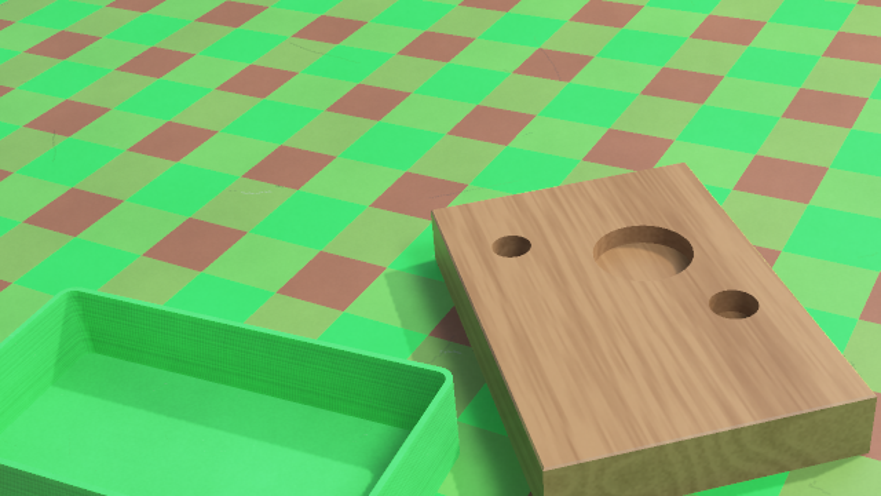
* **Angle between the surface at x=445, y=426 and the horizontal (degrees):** 90
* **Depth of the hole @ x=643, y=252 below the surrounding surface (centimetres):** 0.6
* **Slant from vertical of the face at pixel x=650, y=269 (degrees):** 90
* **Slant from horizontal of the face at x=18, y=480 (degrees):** 90
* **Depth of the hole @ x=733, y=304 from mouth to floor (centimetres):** 0.7
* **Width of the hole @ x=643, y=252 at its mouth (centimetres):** 2.7
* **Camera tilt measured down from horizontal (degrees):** 33
